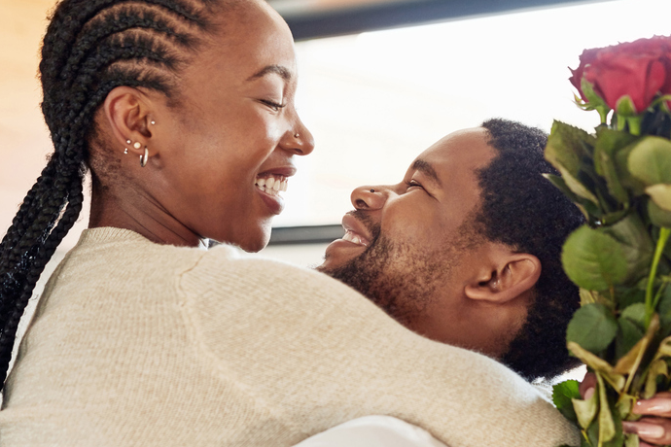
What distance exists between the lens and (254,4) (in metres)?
1.10

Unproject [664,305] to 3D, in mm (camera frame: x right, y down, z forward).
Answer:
(265, 66, 872)

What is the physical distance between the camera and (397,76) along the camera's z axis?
2.98 meters

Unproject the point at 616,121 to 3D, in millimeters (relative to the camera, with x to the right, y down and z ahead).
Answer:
(229, -83, 890)

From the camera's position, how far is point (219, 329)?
0.85m

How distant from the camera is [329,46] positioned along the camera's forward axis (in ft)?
10.2

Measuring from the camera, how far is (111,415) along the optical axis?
840 millimetres

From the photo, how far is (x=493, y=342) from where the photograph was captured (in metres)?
1.20

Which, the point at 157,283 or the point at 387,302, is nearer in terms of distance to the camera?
the point at 157,283

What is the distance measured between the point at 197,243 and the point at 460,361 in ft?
1.12

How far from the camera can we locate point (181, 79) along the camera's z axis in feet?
3.44

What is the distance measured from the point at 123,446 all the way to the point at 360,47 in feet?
7.63

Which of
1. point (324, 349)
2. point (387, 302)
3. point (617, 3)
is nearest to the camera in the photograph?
point (324, 349)

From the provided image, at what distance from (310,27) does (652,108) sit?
2.29 m

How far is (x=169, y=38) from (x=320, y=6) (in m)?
1.99

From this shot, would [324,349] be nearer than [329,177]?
Yes

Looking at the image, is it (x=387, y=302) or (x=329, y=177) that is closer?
(x=387, y=302)

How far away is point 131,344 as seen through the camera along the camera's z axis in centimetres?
86

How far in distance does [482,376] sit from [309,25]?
2.30 m

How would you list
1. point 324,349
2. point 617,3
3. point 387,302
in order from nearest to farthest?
point 324,349, point 387,302, point 617,3

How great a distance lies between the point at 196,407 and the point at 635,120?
415 millimetres

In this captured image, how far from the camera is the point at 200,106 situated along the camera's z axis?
41.5 inches

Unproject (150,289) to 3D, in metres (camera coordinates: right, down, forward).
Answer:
(-0.15, 0.05, 0.88)
